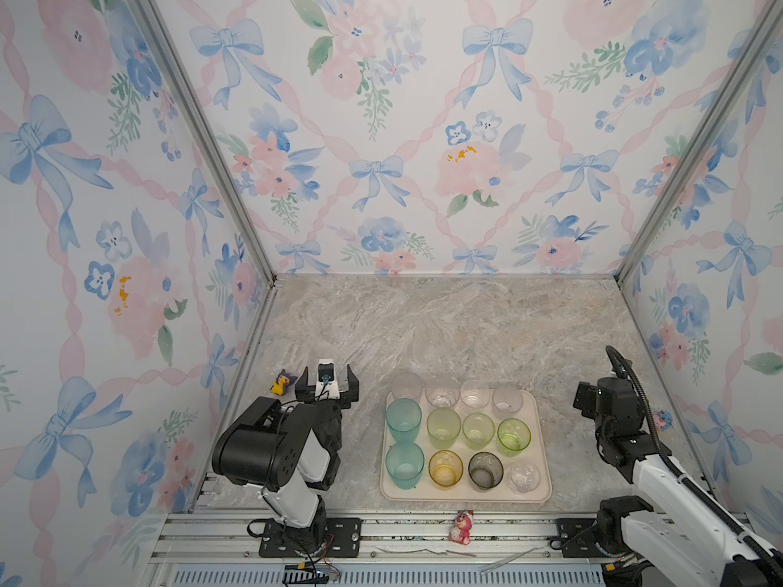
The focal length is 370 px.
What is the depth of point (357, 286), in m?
1.225
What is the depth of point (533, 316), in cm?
115.1
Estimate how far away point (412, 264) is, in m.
1.257
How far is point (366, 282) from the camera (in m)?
1.243
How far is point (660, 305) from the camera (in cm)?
109.6
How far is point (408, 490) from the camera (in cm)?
80.9
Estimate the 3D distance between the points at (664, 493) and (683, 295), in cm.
65.7
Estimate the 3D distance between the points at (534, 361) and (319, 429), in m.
0.626
